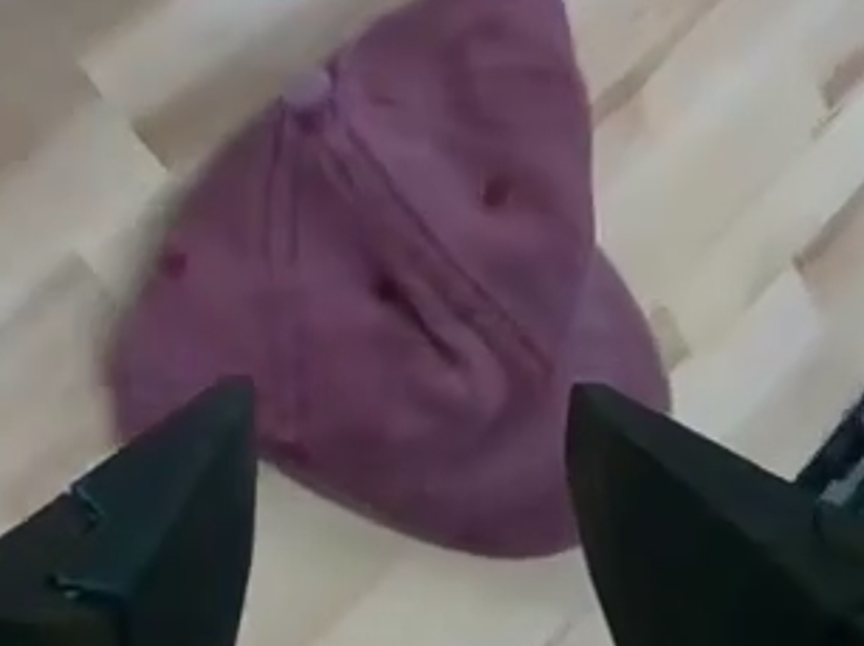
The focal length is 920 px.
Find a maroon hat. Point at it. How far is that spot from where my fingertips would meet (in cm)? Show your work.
Where the fingertips would meet: pixel (436, 429), depth ≈ 11.0 cm
Maroon hat: pixel (385, 277), depth ≈ 28.7 cm
Forward = object depth - fingertip depth = 28.7 - 11.0 = 17.7 cm
Right of the fingertips ≈ 0.1 cm
Down from the fingertips ≈ -1.6 cm
Straight-line distance = √(forward² + right² + down²) = √(17.7² + 0.1² + (-1.6)²) = 17.8 cm
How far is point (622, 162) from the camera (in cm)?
38.8
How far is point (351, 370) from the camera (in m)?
0.288
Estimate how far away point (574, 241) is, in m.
0.299
